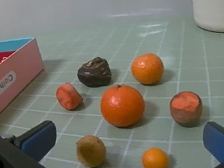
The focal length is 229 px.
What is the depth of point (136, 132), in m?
0.21
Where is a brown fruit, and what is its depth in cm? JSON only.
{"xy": [90, 151], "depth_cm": 16.5}
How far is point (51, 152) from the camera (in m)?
0.20
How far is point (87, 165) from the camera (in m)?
0.17
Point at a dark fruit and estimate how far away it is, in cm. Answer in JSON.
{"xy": [94, 71], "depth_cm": 28.6}
